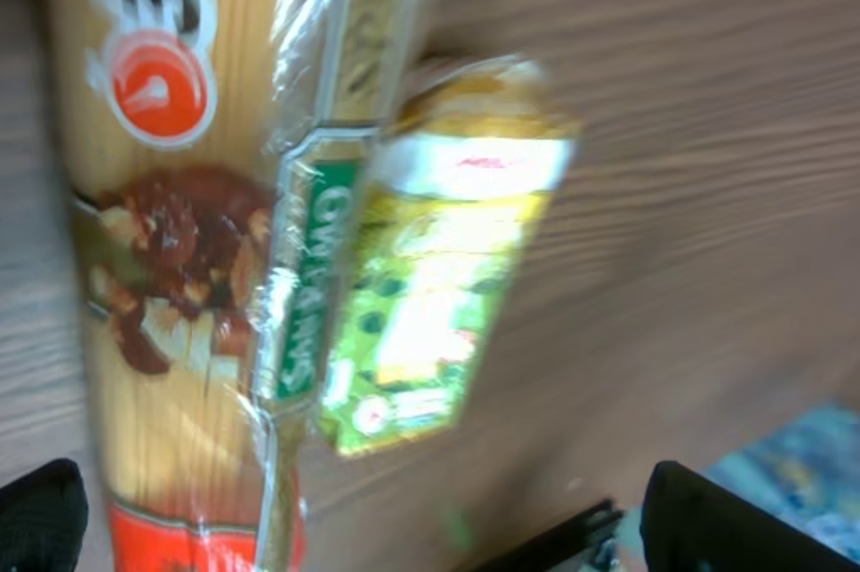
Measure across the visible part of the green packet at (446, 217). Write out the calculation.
Real span ≈ 14.0 cm
Endpoints: (344, 455), (514, 60)
Span in the image = √((514 - 344)² + (455 - 60)²) = 430 px
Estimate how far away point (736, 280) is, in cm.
34.7
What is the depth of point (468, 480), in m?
0.345
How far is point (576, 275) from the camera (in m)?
0.263
